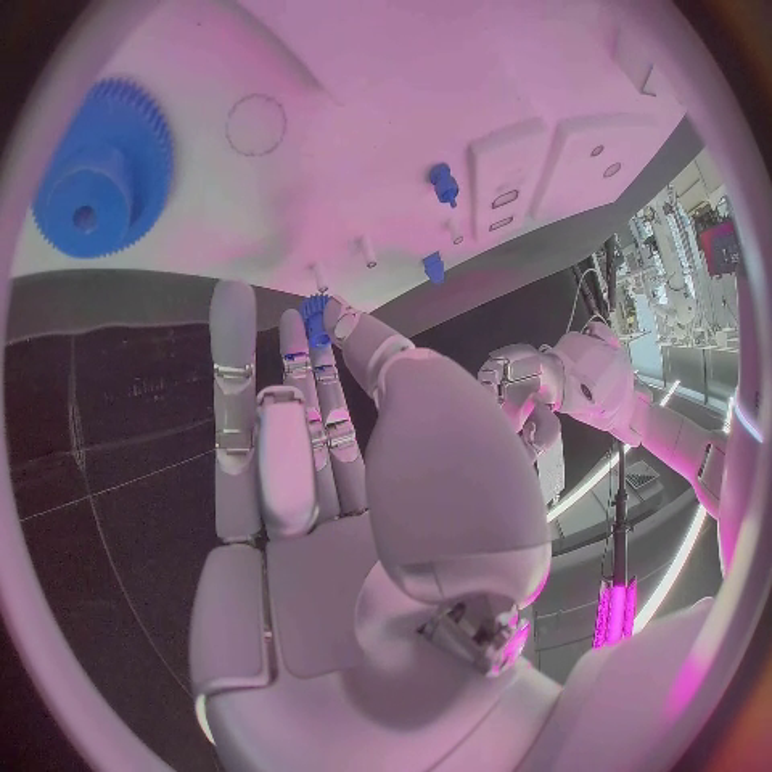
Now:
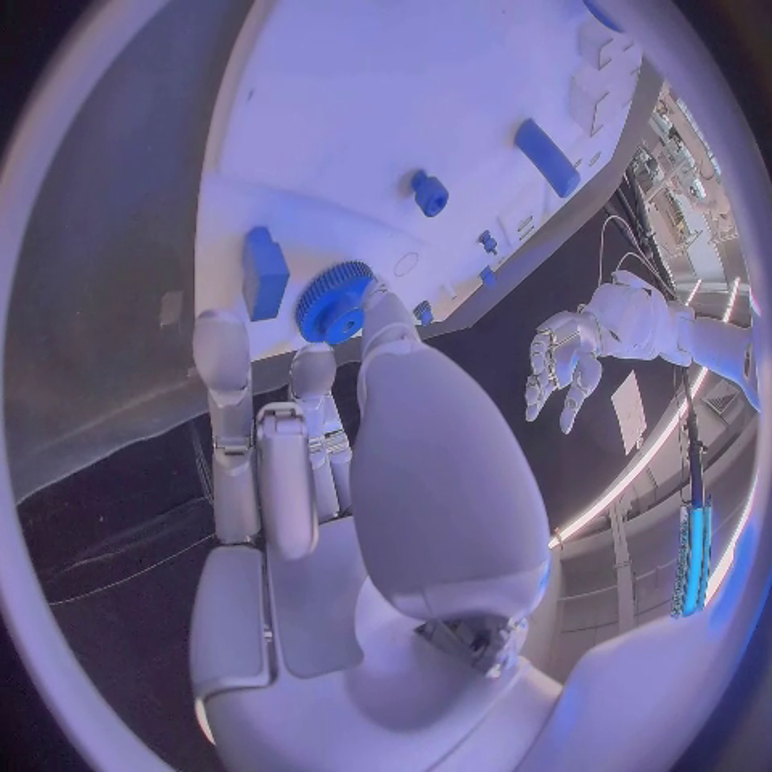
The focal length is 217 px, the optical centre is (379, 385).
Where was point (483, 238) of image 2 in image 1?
[436, 176]
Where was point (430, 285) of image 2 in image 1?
[332, 224]
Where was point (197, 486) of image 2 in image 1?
[68, 434]
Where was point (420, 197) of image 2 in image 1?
moved
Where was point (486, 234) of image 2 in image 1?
[443, 168]
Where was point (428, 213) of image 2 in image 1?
moved
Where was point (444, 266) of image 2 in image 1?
[360, 192]
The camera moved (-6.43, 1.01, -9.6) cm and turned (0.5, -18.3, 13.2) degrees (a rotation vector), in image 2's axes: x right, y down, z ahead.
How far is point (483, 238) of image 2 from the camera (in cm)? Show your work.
Same point in image 1: (436, 176)
Lens distortion: too large to triangulate
Depth by eye ≈ 19.1 cm
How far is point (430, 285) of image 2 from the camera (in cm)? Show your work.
Same point in image 1: (332, 224)
Lens distortion: too large to triangulate
Depth by eye ≈ 22.8 cm
